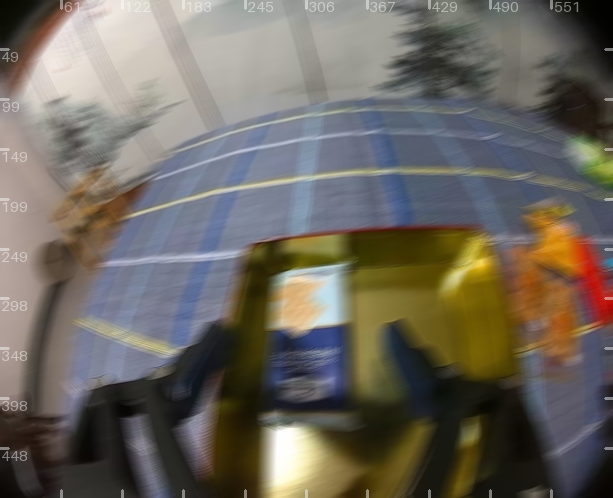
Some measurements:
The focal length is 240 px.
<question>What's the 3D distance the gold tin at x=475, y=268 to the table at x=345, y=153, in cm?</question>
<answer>22.3</answer>
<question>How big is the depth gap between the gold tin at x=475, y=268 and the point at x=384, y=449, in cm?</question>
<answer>3.1</answer>
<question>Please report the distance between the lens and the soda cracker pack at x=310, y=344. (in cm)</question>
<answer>15.0</answer>
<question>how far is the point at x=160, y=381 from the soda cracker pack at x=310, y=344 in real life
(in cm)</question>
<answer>10.4</answer>
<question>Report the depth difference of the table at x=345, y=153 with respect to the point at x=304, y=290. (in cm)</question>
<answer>11.8</answer>
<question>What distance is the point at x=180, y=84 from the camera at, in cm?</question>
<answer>73.4</answer>
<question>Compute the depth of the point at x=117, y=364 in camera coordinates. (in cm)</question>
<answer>18.8</answer>
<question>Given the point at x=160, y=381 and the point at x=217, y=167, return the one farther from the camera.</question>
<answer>point at x=217, y=167</answer>
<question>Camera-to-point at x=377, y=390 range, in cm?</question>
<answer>13.7</answer>
